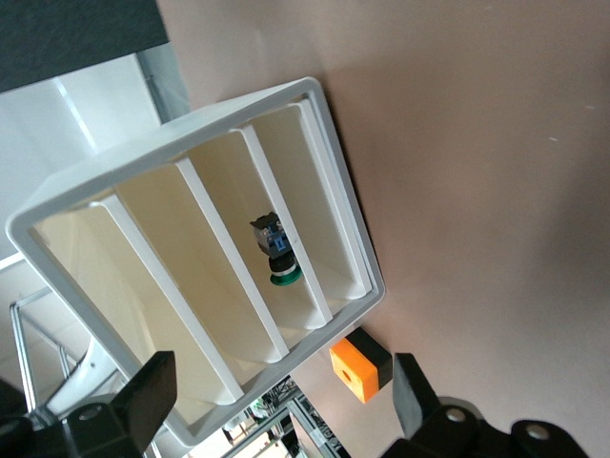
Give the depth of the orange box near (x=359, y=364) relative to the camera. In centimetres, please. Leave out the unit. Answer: 55.5
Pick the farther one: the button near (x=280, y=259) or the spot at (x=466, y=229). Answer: button near (x=280, y=259)
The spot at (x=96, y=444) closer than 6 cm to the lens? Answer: no
